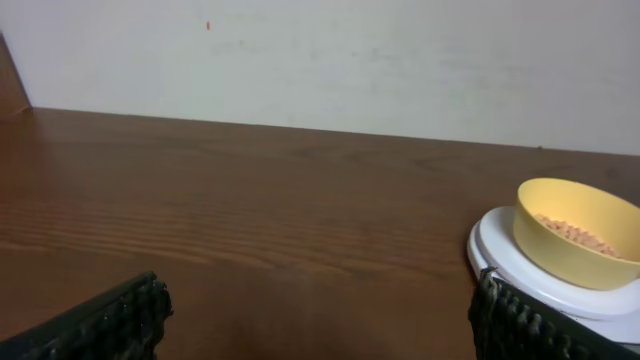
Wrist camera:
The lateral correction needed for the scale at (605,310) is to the right.
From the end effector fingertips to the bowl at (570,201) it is 354 millimeters.
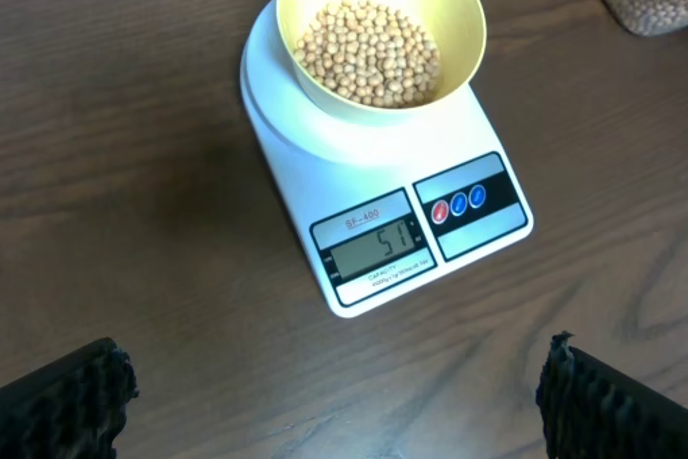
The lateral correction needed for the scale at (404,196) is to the right.
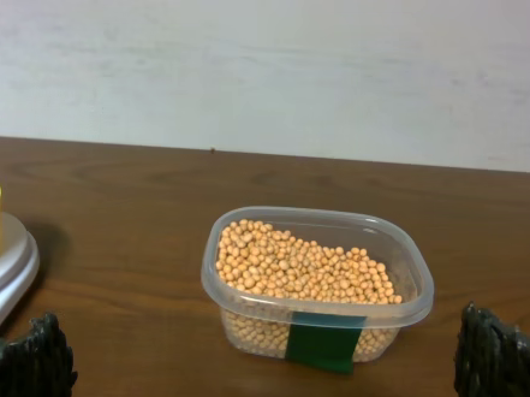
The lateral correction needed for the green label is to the right.
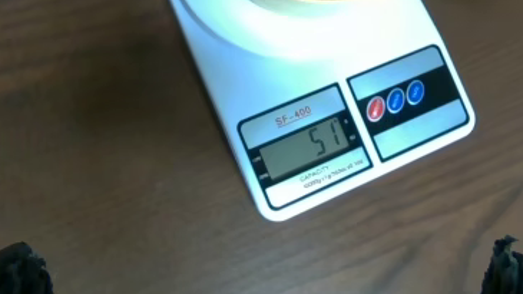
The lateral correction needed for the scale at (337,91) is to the right.
